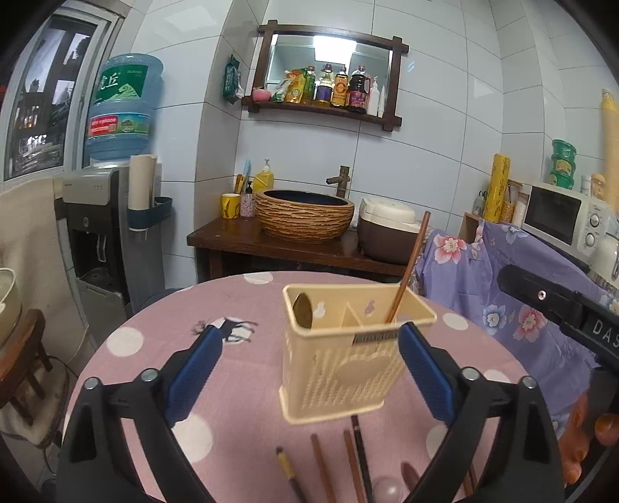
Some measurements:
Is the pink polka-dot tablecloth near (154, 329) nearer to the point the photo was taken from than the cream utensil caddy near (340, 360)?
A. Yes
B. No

B. No

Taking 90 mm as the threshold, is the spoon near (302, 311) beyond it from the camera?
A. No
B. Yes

B. Yes

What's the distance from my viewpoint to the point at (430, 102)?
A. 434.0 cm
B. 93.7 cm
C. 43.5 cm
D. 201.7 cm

B. 93.7 cm

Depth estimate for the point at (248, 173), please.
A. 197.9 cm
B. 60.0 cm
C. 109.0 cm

C. 109.0 cm

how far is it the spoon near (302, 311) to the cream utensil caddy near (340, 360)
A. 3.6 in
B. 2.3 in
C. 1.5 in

B. 2.3 in

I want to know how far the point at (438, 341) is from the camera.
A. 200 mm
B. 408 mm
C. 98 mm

B. 408 mm

